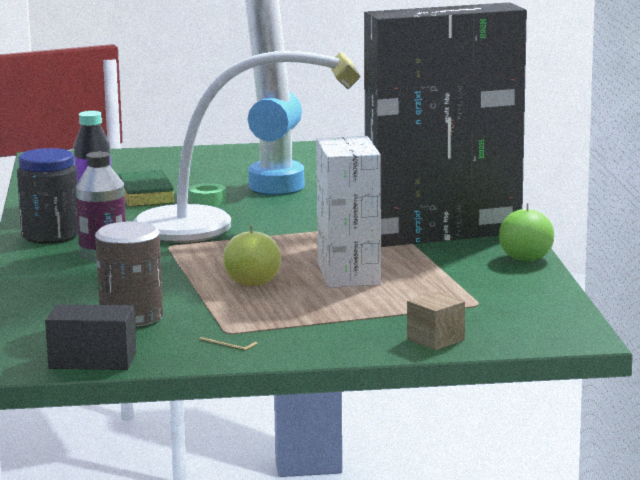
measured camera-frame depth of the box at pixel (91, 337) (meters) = 1.91
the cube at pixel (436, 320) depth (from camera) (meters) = 1.95
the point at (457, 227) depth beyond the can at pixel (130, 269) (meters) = 0.32
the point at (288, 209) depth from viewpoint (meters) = 2.49
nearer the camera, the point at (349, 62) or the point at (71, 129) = point at (349, 62)
